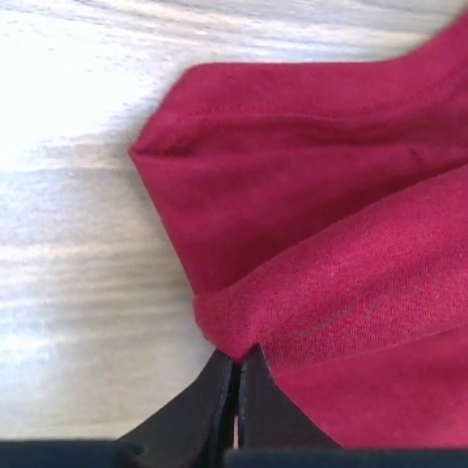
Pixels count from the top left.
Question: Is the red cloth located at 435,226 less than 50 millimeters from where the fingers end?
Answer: Nope.

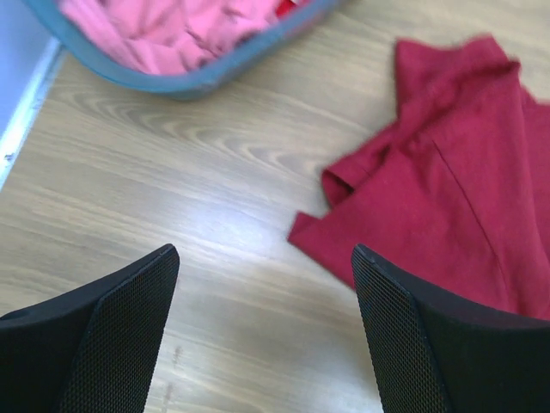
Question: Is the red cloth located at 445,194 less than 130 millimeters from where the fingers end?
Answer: Nope.

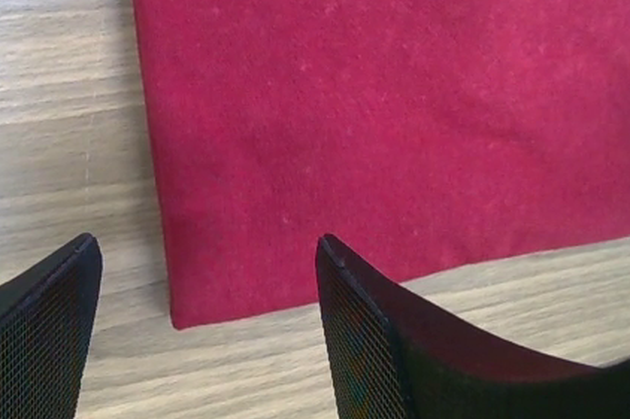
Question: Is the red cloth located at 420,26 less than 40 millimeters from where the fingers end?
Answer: Nope.

